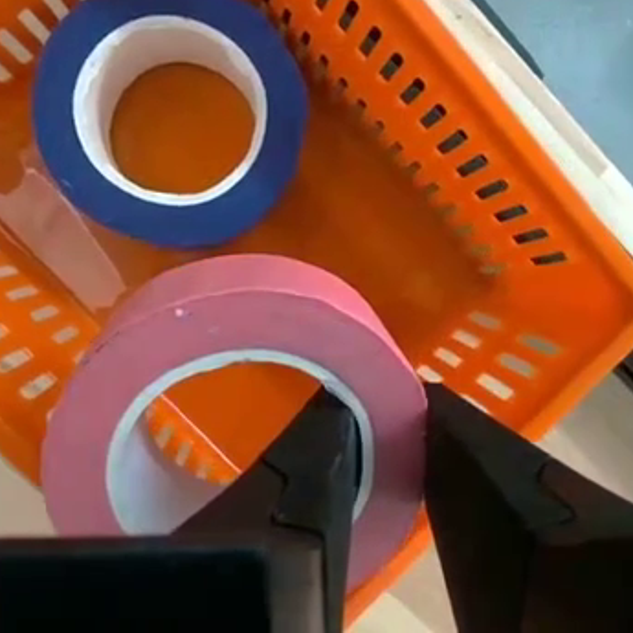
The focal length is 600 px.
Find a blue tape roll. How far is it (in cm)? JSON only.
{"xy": [155, 21], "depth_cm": 13.7}
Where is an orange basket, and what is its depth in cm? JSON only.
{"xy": [432, 208], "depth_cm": 17.0}
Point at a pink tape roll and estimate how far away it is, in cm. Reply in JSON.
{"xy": [241, 309], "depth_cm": 8.8}
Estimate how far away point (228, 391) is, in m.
0.17
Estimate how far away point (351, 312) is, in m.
0.09
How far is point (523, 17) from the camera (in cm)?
101.3
